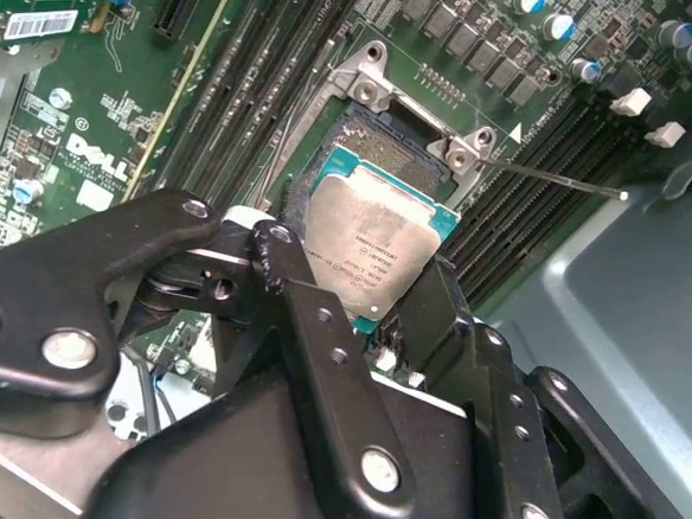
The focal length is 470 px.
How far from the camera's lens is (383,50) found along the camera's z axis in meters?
0.178

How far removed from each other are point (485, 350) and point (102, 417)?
0.085 metres

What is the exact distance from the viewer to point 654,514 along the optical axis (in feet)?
0.281

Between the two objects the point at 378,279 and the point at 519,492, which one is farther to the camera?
the point at 378,279

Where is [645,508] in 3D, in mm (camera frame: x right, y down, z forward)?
(55, 46, 86)

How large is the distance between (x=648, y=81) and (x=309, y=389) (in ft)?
0.634

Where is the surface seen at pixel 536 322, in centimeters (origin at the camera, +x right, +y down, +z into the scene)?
(8.5, 2.8, 21.1)

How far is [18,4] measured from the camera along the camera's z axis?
0.379ft

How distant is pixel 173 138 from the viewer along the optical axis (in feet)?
0.615

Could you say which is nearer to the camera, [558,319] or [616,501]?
[616,501]

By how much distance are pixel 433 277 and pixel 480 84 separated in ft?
0.294

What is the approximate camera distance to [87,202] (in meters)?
0.206

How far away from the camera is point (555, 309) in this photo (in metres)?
0.206

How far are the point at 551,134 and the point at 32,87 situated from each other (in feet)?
0.687

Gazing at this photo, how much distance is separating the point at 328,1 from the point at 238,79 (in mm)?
44

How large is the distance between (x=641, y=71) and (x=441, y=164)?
83 millimetres

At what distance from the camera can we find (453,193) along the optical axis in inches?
8.11

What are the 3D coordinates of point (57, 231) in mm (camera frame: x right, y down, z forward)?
(-47, -5, 75)

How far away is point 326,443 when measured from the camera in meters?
0.062

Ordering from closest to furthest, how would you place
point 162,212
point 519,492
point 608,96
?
1. point 519,492
2. point 162,212
3. point 608,96

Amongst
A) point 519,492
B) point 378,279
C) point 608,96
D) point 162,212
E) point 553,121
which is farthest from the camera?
point 553,121

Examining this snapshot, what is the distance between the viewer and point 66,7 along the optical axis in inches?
5.41

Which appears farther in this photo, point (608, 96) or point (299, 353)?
point (608, 96)
